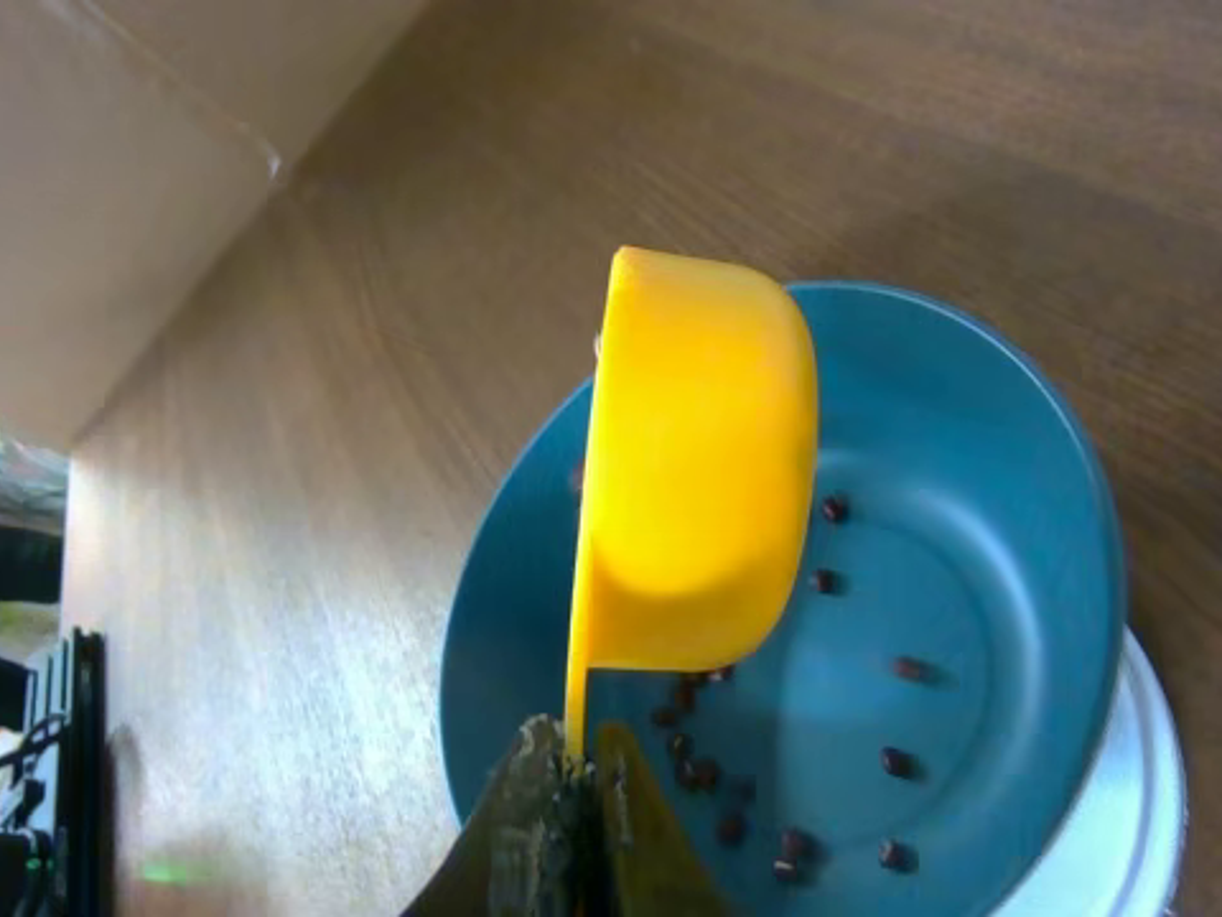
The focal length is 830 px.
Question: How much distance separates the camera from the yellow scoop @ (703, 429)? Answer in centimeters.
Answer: 10.2 cm.

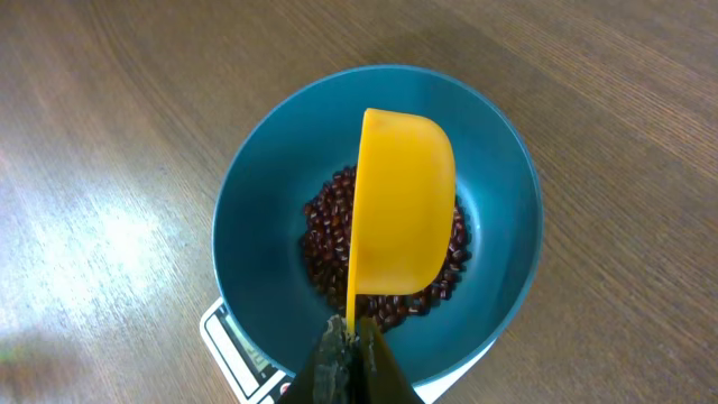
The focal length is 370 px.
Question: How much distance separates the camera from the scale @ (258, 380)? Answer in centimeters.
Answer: 25.5 cm.

